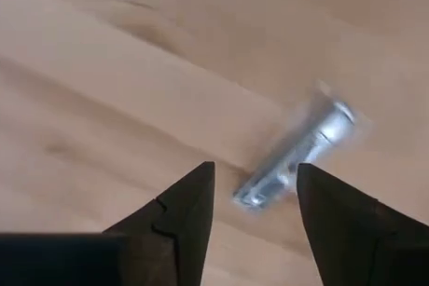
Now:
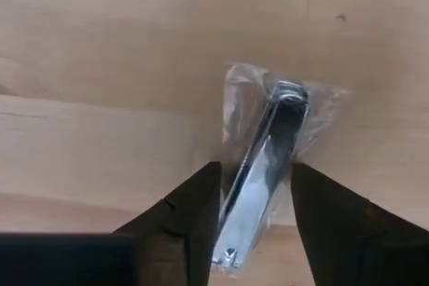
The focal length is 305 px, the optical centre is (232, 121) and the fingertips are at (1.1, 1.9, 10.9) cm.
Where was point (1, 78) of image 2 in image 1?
[180, 43]
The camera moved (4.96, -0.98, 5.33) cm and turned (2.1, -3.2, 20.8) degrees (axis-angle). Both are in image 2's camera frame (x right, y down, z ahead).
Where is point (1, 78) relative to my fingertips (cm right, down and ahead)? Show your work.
In image 1: (180, 43)
Lens distortion: small
Without the rotation = (180, 43) rotated by (-2.1, 3.2, -20.8) degrees = (176, 75)
Parallax in x = 176 − 1 = 175 px
Pixels from centre = 176 − 232 = -56 px
Depth = (focal length × move right − pixels from centre × move ahead) ÷ parallax = (305 × 4.96 − (-56) × 5.33) ÷ 175 = (1512.8 − (-298.48)) ÷ 175 = 1811.28 ÷ 175 = 10.4 cm
Right of the camera = (x − centre x) × depth ÷ focal length = (1 − 232) × 10.4 ÷ 305 = -7.9 cm
Down from the camera = (y − centre y) × depth ÷ focal length = (78 − 121) × 10.4 ÷ 305 = -1.5 cm
Offset = (right, down, depth) − fingertips = (-7.9, -1.5, 10.4) − (1.1, 1.9, 10.9) = (-9.0, -3.4, -0.5) cm
Between the fingers? no
